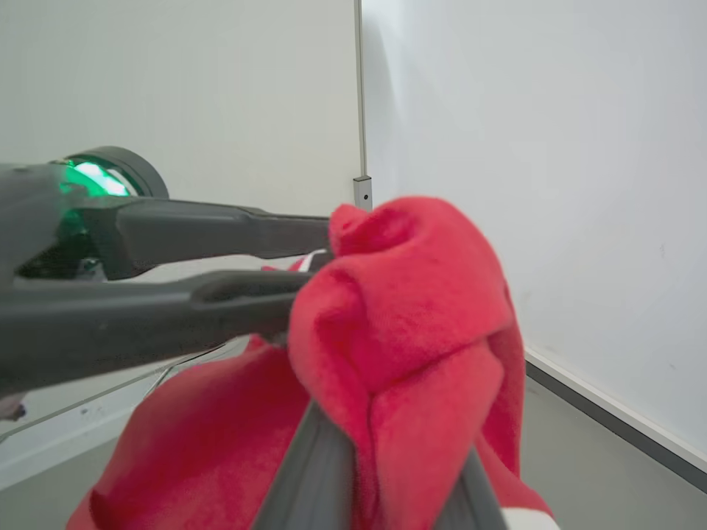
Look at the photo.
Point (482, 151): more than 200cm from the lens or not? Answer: nope
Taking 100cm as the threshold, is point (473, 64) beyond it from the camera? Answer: nope
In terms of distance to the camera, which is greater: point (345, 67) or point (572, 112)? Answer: point (345, 67)
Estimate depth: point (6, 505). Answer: approx. 51.9cm
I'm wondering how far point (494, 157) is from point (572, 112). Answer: approx. 14.6cm
